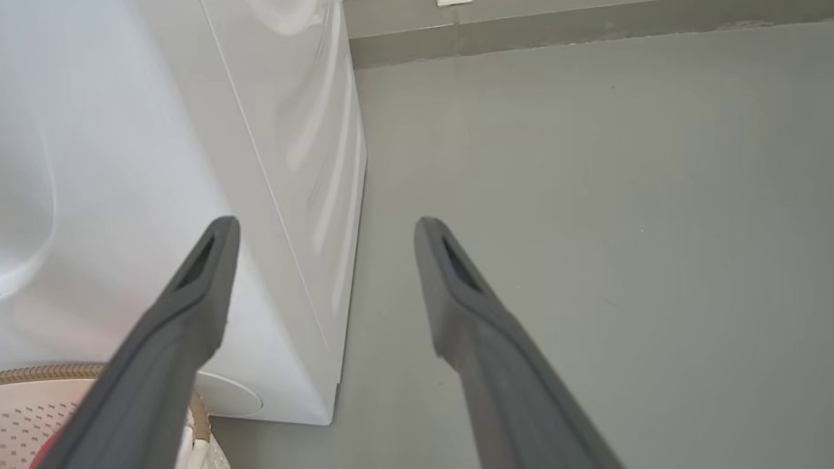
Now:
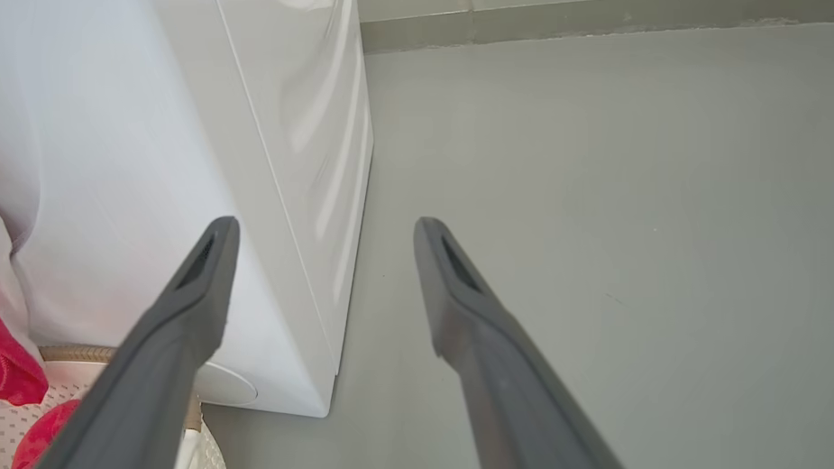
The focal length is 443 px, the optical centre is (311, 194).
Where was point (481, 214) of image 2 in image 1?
[474, 221]
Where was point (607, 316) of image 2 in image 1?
[598, 316]
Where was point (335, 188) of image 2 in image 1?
[331, 201]
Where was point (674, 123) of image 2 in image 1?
[657, 126]
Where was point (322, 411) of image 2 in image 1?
[326, 419]
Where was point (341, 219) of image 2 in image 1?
[337, 232]
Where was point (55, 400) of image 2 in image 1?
[65, 418]
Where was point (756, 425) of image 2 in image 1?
[745, 416]
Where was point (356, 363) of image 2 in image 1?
[357, 372]
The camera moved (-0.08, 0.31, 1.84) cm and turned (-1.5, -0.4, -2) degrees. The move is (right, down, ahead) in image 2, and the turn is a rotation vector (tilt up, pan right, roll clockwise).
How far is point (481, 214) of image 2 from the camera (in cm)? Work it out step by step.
Same point in image 1: (474, 221)
Lens distortion: small
Corrected for the turn = (474, 221) rotated by (1.5, 0.4, 2) degrees = (476, 215)
Parallax in x = 476 - 481 = -5 px, too small to triangulate
Depth ≈ 62.0 cm
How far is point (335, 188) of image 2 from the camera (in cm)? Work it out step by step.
Same point in image 1: (331, 201)
Lens distortion: small
Corrected for the turn = (331, 201) rotated by (1.5, 0.4, 2) degrees = (334, 190)
Parallax in y = 190 - 188 = 2 px, too small to triangulate
Depth ≈ 46.9 cm
